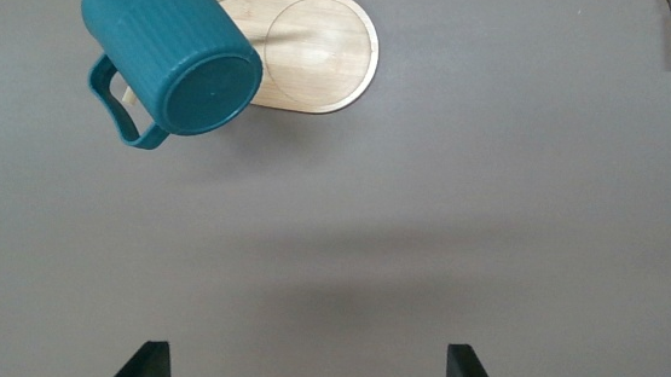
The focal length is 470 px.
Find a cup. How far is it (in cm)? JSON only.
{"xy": [165, 34], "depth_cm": 26.5}
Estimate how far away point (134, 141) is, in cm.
32.7
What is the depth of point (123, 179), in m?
0.556
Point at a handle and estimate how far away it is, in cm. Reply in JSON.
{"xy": [103, 70], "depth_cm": 32.4}
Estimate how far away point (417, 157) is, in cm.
53.3
